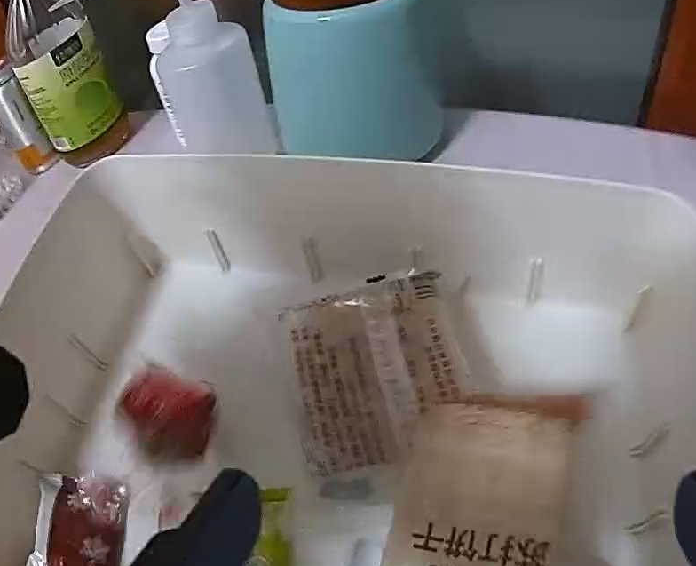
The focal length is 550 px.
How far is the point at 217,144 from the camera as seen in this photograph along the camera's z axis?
35.3 cm

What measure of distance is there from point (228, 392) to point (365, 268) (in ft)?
0.318

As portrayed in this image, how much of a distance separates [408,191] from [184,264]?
6.32 inches

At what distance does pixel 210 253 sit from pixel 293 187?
0.282 ft

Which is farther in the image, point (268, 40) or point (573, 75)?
point (573, 75)

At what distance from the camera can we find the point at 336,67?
11.25 inches

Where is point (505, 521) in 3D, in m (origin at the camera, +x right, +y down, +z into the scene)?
(0.050, 0.079, 0.161)

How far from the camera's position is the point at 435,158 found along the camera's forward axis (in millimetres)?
356

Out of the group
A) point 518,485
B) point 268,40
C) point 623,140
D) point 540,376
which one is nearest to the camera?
point 518,485

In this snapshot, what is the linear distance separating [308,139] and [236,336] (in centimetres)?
13.2

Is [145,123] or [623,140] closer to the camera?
[623,140]

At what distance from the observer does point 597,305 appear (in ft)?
0.835

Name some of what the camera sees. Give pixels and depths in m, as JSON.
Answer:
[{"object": "red date bag", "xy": [169, 412], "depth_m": 0.224}, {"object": "tan cracker pack", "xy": [479, 563], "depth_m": 0.153}, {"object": "cream plastic bin", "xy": [679, 243], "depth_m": 0.195}]

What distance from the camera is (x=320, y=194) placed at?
10.03 inches

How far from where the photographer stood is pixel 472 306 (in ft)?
0.905

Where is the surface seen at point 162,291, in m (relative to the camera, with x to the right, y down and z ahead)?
(-0.117, 0.004, 0.326)

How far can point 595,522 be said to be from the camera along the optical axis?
0.201 metres

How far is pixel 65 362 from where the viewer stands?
26.9cm
